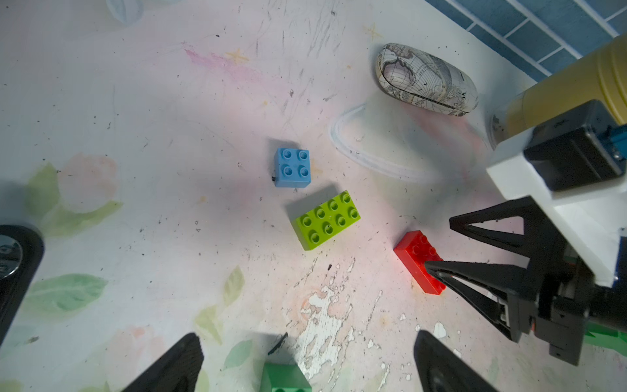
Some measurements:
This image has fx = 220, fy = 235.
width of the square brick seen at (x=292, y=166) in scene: 1.3 in
